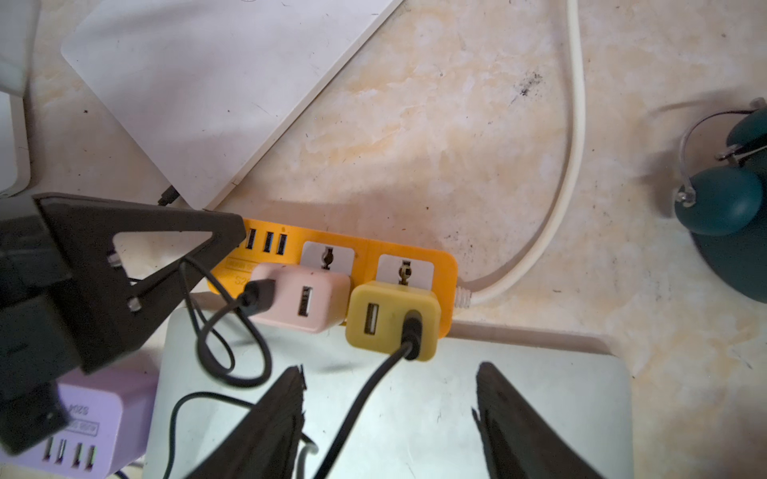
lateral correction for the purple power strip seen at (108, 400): Left
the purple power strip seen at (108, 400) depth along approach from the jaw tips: 4.6 centimetres
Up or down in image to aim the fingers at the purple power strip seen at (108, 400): Down
